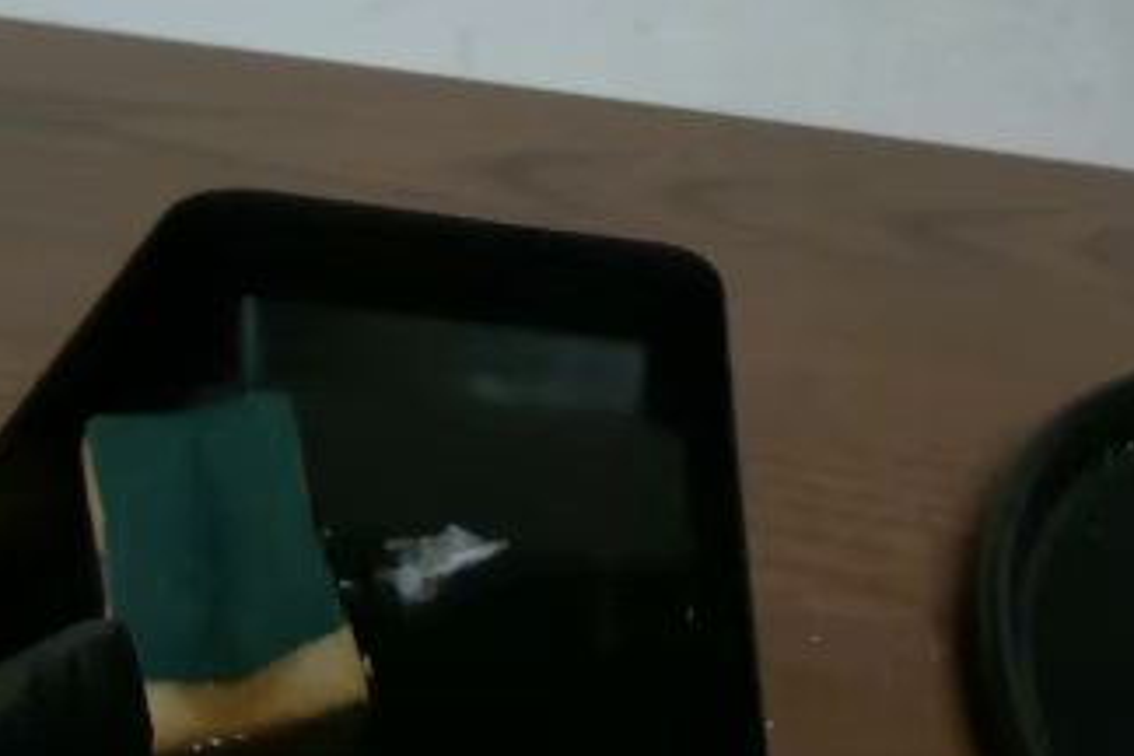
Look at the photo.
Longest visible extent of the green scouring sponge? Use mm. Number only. 82
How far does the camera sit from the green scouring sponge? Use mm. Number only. 271
